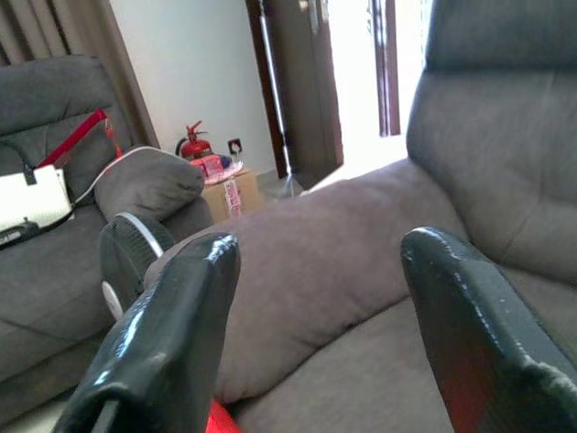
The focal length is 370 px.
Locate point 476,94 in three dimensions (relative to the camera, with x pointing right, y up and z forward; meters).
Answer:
(0.345, 0.225, 0.672)

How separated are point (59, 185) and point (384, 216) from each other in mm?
1025

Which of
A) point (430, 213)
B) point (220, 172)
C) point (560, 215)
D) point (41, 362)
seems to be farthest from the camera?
point (220, 172)

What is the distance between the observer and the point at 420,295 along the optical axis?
92mm

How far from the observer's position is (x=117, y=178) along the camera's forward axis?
3.635 feet

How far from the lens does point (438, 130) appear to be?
723 mm

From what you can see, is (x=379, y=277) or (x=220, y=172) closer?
(x=379, y=277)

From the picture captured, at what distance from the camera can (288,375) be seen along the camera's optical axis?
0.511 m

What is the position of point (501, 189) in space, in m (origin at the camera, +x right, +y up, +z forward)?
(0.365, 0.046, 0.629)

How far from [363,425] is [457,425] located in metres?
0.399

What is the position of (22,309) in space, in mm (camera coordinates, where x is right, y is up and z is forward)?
(-622, -217, 868)

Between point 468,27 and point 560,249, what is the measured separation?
0.416 meters

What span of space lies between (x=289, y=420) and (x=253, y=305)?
14.9 cm

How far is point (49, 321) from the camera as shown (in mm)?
893

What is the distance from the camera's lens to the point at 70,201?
1.239 meters

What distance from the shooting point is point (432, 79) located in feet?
2.519

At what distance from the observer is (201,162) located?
1.320m

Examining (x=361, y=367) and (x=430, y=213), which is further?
(x=430, y=213)

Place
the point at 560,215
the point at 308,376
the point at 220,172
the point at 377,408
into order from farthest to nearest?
the point at 220,172
the point at 560,215
the point at 308,376
the point at 377,408

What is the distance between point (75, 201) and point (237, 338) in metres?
1.048

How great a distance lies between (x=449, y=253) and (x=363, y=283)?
0.511 meters

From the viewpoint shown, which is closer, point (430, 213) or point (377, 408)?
point (377, 408)

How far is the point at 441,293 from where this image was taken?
78 millimetres
